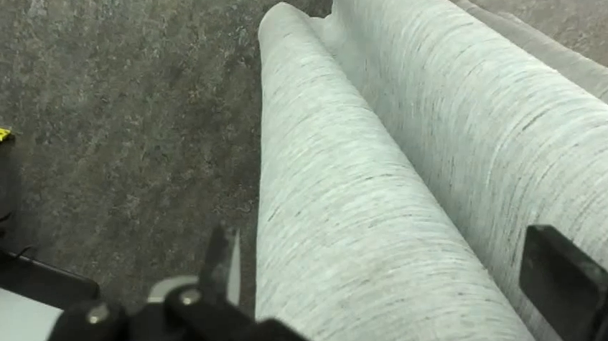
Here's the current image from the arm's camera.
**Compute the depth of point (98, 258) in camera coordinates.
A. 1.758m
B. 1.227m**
A

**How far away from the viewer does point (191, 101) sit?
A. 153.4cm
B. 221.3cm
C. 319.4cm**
A

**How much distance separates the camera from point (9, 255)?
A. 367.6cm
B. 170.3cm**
B

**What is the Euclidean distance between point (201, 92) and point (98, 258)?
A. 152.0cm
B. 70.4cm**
B

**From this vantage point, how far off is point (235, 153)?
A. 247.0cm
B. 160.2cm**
B

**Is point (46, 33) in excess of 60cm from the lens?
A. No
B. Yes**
B

